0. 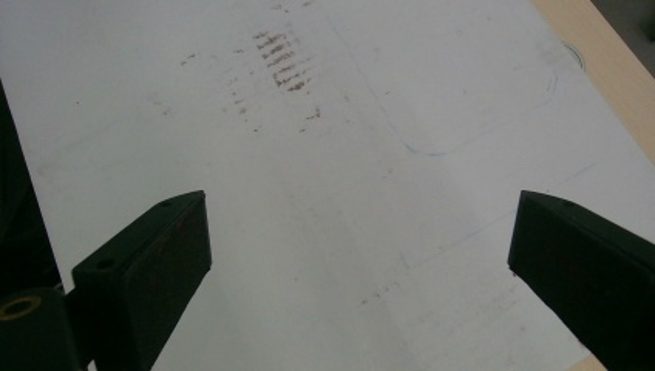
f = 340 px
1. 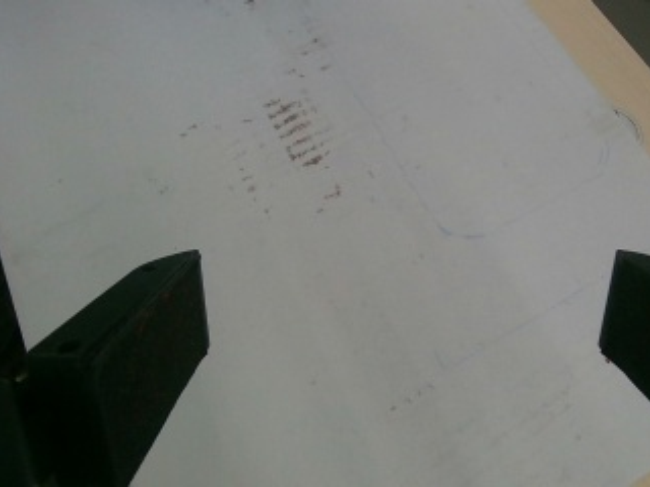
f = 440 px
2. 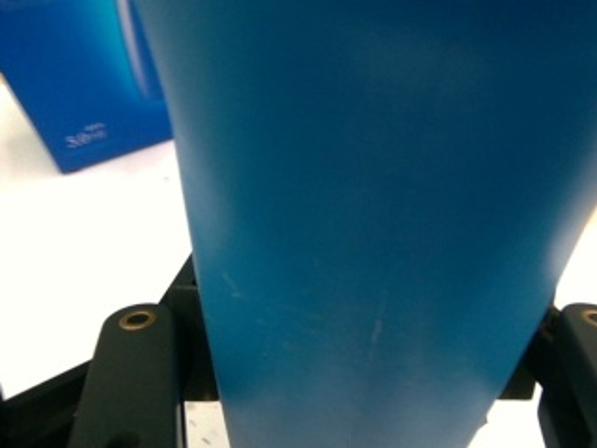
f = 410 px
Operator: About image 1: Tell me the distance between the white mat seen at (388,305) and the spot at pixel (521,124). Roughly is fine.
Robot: approx. 8 inches
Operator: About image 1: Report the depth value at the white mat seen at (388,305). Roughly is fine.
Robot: approx. 13 inches
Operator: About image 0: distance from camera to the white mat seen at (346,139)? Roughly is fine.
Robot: approx. 12 inches
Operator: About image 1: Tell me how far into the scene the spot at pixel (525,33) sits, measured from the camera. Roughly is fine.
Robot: approx. 16 inches
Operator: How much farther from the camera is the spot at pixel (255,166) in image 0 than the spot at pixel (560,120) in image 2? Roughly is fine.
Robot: 10 inches
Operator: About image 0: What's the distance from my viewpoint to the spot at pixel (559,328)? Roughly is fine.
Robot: approx. 11 inches
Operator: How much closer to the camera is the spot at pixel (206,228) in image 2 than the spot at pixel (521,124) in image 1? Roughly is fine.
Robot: 12 inches
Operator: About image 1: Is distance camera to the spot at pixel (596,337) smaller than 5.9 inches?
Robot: nope
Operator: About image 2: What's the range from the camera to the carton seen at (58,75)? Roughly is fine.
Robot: approx. 13 inches
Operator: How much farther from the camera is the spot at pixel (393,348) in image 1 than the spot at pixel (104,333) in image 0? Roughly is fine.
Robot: 10 inches
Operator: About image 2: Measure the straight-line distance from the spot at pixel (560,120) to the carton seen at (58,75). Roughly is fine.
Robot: approx. 15 inches
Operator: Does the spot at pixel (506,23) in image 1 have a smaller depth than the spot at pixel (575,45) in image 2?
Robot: nope
